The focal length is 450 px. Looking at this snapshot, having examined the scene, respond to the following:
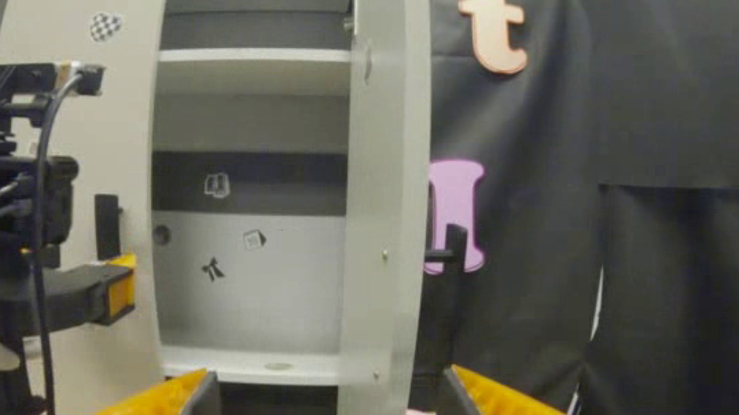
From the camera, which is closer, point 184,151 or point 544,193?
point 184,151

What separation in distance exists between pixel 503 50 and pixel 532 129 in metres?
0.283

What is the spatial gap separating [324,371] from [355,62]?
379 mm

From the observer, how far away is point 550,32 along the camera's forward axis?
3.963 feet

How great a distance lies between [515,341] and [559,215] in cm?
45.6

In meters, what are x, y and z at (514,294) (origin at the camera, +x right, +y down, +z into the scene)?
(0.435, 0.291, 1.238)

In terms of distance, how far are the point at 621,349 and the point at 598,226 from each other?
0.447 meters

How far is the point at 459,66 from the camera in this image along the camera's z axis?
46.48 inches

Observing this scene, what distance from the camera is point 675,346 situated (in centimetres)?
91.9

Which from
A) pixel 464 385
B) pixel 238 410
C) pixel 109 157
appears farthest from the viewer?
pixel 238 410

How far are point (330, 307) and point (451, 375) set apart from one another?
0.627m

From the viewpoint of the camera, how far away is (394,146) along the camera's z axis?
0.225 m

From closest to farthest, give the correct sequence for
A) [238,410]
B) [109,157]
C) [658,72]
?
[109,157], [238,410], [658,72]

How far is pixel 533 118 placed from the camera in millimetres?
1224

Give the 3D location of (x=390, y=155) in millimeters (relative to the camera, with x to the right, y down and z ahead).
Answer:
(12, -32, 239)

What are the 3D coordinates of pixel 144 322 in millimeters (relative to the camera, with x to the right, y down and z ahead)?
(-241, 143, 418)

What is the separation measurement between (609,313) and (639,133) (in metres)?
0.622

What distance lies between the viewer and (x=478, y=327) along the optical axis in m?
1.229

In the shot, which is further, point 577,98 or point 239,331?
point 577,98

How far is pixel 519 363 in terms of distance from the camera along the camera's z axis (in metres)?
1.267

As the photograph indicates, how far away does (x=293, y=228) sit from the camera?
2.402 ft

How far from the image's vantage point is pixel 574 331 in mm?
1280

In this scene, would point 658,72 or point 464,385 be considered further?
point 658,72
